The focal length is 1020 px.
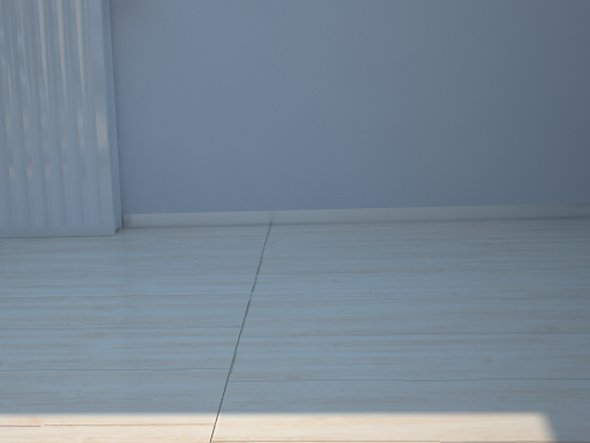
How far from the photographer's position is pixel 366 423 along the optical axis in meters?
1.45

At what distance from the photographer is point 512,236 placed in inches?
108

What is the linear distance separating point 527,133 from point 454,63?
11.3 inches

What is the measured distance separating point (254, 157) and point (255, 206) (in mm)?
143

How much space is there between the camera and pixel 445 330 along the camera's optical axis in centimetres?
190

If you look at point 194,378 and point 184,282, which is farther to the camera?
point 184,282

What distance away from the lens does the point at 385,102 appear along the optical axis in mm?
2933

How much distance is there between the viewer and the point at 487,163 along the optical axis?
2.96 meters

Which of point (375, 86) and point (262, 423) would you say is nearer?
point (262, 423)

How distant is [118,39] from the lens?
9.57ft

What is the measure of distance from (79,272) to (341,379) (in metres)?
1.01

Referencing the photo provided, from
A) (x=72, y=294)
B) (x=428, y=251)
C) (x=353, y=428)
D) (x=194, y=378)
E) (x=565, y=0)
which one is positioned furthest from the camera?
(x=565, y=0)

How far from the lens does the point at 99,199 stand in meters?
2.88

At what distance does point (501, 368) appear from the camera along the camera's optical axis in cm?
168

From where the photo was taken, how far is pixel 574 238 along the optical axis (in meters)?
2.68

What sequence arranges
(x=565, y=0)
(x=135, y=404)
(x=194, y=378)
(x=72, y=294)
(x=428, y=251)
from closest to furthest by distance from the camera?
(x=135, y=404) < (x=194, y=378) < (x=72, y=294) < (x=428, y=251) < (x=565, y=0)

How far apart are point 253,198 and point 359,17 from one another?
0.59 meters

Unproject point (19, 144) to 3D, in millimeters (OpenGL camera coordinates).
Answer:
(-782, 220, -2856)

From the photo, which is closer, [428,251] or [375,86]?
[428,251]

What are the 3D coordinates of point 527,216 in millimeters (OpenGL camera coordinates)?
(659, 13, -2981)

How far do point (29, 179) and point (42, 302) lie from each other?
792mm

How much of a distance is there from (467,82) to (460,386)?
148cm

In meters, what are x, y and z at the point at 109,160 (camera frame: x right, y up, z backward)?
(-0.52, 0.17, -2.86)
